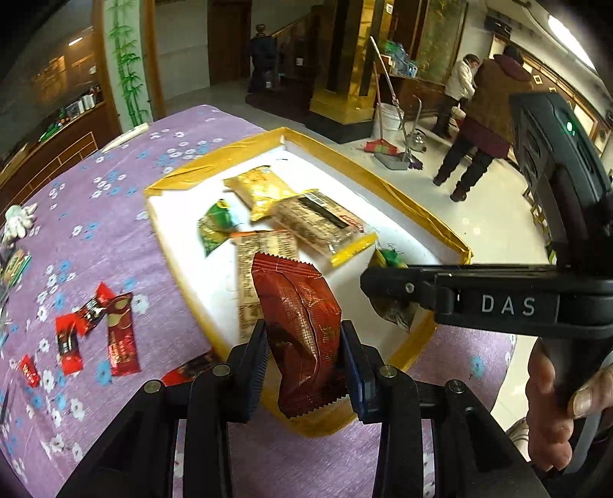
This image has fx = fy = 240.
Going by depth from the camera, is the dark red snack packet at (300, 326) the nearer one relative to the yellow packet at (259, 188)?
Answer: Yep
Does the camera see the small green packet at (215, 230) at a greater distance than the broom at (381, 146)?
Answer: Nope
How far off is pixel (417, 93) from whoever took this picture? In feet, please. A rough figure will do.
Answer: Depth: 7 feet.
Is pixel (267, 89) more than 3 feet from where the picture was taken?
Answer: Yep
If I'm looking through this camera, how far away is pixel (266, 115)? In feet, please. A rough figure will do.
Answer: 8 feet.
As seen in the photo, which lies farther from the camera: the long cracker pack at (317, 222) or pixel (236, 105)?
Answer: Pixel (236, 105) lies farther out.
